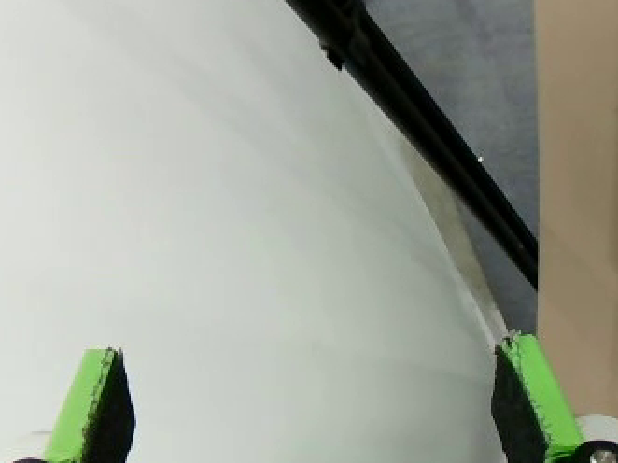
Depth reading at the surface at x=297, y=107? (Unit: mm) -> The distance between the camera and the surface at x=297, y=107 comes out to 1117mm.
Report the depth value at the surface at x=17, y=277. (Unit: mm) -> The picture puts the surface at x=17, y=277 at a depth of 402mm.
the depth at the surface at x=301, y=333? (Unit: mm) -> Relative to the camera, the surface at x=301, y=333 sits at a depth of 709mm.
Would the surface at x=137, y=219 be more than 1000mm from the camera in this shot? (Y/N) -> N
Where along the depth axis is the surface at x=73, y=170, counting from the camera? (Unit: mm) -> The distance between the camera and the surface at x=73, y=170 comes out to 495mm.
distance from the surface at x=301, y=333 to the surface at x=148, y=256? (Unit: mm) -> The distance separating the surface at x=301, y=333 and the surface at x=148, y=256 is roughly 230mm.
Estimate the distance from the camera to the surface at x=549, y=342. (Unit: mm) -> The surface at x=549, y=342 lies at roughly 575mm from the camera.
